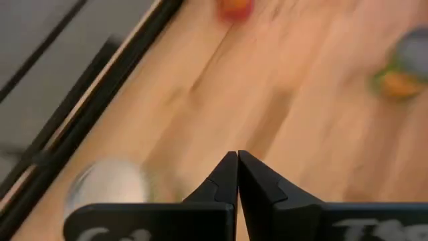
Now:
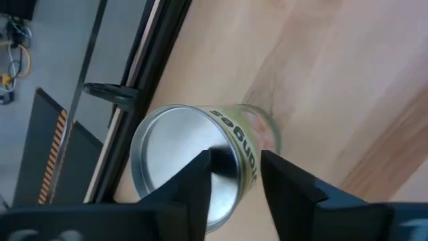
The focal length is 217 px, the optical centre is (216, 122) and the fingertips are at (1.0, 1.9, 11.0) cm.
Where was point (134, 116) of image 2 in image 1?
[47, 174]
